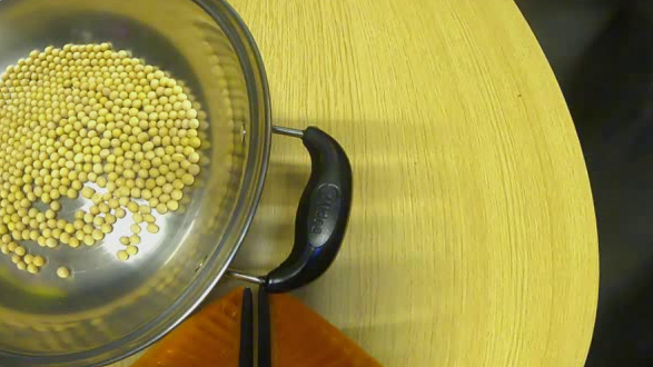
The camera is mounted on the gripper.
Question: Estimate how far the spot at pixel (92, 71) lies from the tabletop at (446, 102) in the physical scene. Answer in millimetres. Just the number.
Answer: 260

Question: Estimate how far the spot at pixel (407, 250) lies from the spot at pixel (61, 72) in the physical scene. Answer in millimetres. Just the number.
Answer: 269

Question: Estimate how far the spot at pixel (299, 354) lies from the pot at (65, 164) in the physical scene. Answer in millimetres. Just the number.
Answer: 181

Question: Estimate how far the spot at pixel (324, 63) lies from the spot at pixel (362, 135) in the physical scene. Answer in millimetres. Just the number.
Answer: 69

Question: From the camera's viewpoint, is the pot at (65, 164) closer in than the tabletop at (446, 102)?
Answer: Yep

